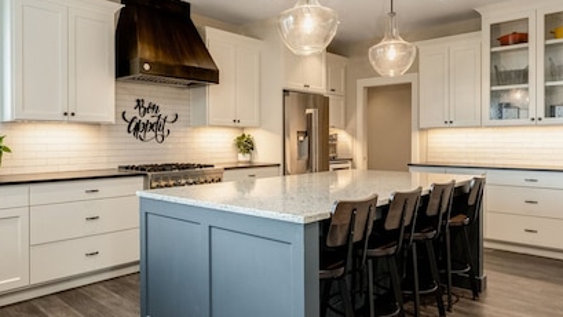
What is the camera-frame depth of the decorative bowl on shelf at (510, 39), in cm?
491.0
